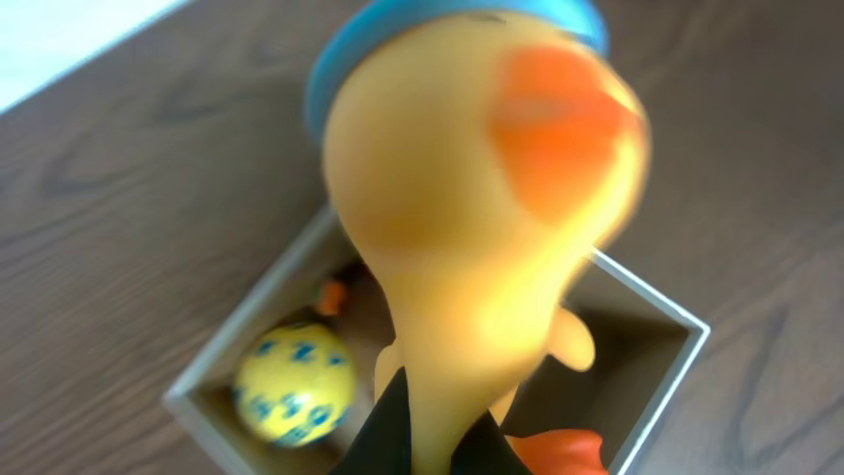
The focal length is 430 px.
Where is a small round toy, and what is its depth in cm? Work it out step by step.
Position in the image: (294, 381)
Endpoints: (235, 392), (355, 380)
Size in pixels = √((355 − 235)² + (392 − 380)²) = 121 px
Real size ≈ 6.2 cm
Distance = focal length × real size / size in pixels = 430 × 6.2 / 121 = 22.0 cm
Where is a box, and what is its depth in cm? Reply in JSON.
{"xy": [582, 396], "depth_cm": 27.5}
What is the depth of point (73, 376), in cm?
31.0
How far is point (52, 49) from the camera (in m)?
0.367
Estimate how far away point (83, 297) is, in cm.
32.6
